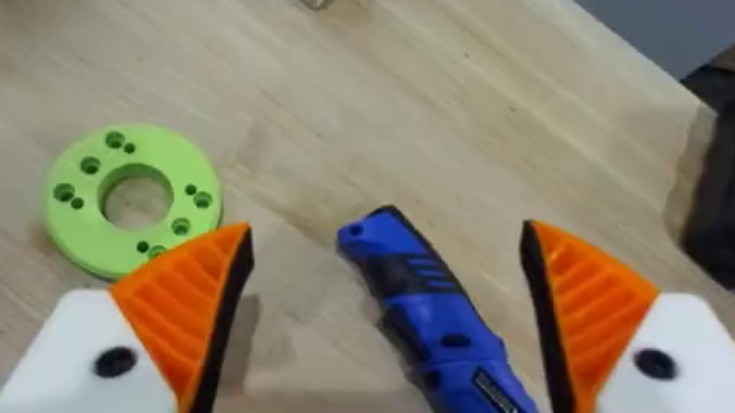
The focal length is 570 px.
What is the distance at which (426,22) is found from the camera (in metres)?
0.433

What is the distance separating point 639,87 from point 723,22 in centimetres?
96.6

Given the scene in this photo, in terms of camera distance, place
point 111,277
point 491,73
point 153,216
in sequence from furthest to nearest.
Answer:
point 491,73, point 153,216, point 111,277

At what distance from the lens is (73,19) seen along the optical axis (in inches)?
13.69

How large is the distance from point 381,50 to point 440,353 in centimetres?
22.1

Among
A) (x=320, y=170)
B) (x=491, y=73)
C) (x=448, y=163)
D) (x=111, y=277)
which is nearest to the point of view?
(x=111, y=277)

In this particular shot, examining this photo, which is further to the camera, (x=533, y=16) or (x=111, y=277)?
(x=533, y=16)

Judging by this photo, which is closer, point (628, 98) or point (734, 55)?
point (628, 98)

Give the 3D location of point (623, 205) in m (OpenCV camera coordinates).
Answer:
(0.198, -0.001, 0.438)

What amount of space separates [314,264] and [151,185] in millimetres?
105

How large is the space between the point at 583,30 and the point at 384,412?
357 millimetres

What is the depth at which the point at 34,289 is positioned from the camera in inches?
11.67

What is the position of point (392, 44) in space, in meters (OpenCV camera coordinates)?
(0.018, -0.119, 0.417)

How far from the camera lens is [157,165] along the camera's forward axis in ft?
1.035

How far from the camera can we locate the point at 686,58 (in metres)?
1.324

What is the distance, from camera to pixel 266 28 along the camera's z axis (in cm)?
38.7

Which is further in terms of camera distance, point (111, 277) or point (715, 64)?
point (715, 64)

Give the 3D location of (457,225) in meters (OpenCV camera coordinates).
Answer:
(0.061, 0.013, 0.387)

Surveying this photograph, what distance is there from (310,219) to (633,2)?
4.112 feet

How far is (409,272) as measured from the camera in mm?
323

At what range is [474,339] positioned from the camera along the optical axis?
31.5 centimetres

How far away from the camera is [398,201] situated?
1.240ft

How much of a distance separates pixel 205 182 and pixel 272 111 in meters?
0.076
